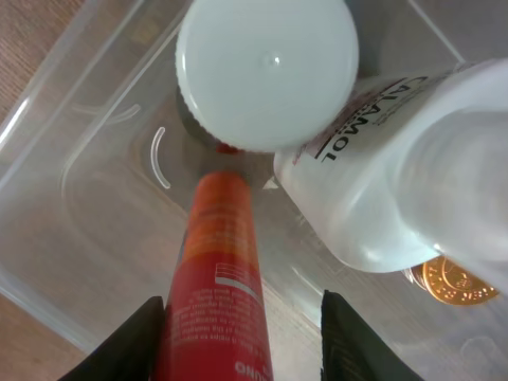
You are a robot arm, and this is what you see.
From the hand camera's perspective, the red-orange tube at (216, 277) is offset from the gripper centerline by 1.3 cm up.
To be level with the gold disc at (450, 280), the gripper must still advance 3.6 cm.
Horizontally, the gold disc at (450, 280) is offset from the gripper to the right.
